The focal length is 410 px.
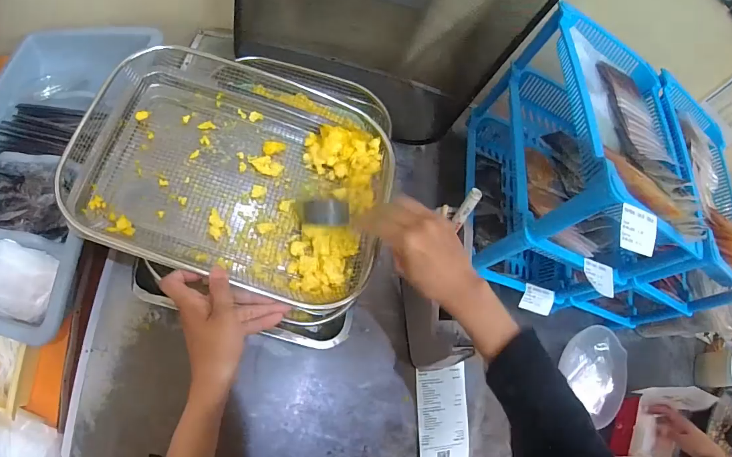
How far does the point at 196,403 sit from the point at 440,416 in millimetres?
354

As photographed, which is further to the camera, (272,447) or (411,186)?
(411,186)

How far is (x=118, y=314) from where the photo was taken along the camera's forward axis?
0.463 meters

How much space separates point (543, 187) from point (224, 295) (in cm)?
42.3

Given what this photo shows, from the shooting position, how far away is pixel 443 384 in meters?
0.552

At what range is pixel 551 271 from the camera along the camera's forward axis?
2.115ft

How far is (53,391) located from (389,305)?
0.491m

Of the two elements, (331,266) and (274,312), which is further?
(331,266)

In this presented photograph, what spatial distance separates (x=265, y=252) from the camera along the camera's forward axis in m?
0.475

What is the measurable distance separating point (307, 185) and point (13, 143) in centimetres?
46.3

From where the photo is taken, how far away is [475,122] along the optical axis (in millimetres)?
681

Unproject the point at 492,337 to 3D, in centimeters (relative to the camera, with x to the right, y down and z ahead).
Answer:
(12.5, 10.0, 37.9)

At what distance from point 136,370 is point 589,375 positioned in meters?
0.698

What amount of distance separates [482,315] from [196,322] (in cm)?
26.9

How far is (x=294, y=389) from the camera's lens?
496 millimetres

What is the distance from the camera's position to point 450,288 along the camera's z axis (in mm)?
387

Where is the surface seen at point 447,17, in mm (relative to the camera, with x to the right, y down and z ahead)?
(150, -350, 616)

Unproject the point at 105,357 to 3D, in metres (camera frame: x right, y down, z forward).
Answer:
(-0.332, 0.161, 0.436)

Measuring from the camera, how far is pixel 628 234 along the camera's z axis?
0.328 metres

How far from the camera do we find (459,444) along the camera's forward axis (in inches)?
20.64

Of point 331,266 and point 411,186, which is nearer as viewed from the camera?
point 331,266
